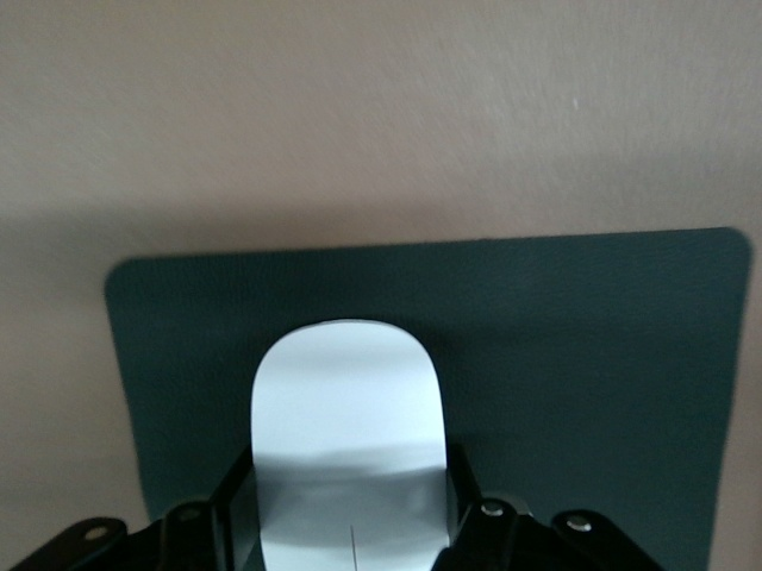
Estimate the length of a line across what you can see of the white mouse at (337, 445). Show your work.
Real size ~ 6.0 cm
Edges: (253, 447), (444, 444)
Size in the image = sqrt((444 - 253)**2 + (447 - 444)**2) = 191 px
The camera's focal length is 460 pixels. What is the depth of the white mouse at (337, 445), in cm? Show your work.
Depth = focal length * real size / size in the image = 460 * 6.0 / 191 = 14.5 cm
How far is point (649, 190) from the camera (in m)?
0.14
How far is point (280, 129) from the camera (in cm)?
13.2
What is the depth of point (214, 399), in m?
0.15
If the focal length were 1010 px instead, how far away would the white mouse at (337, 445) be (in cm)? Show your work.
Depth = focal length * real size / size in the image = 1010 * 6.0 / 191 = 31.7 cm
